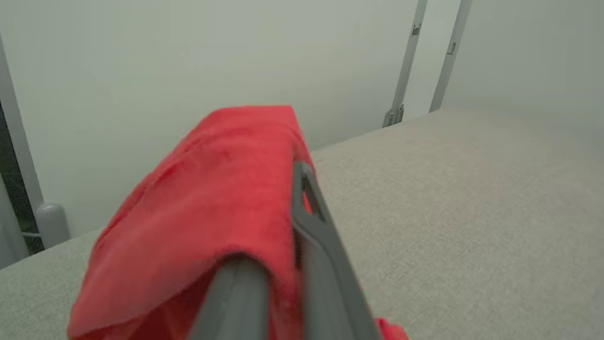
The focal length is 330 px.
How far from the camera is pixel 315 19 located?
28.24 inches

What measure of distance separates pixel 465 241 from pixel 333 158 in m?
0.21

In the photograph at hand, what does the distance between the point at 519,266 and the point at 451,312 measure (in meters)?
0.10

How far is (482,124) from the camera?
2.144 ft

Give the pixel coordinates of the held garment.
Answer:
[197, 210]

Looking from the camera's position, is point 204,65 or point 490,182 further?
point 204,65

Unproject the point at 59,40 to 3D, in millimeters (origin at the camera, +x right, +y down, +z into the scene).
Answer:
(-320, -170, 407)

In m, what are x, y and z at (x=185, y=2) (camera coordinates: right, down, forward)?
(-0.185, -0.266, 0.500)

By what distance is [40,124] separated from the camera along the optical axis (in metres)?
0.44

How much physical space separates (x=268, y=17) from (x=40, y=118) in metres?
0.42

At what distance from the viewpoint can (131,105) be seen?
0.52m

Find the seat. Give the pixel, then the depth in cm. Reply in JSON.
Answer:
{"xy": [501, 217], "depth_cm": 36.9}

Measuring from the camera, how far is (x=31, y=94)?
1.352ft

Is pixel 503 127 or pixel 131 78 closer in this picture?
pixel 131 78

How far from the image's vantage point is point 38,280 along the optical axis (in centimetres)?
26.0

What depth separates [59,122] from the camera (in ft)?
1.49

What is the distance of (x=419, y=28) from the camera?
1.05 metres

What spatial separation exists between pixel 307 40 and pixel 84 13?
44.5 centimetres

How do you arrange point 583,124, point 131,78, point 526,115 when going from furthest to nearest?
1. point 526,115
2. point 583,124
3. point 131,78
